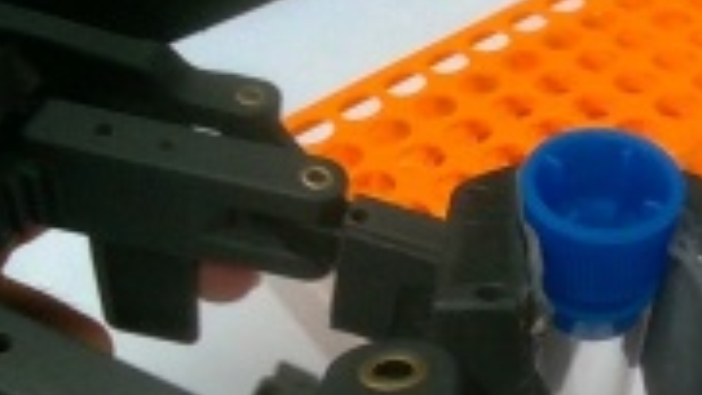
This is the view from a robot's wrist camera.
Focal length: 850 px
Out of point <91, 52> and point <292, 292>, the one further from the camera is point <292, 292>.
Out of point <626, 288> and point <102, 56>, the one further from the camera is point <102, 56>.
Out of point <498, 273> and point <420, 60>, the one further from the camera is point <420, 60>.
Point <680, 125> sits 30 cm from the camera.
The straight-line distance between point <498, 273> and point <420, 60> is 30 cm.
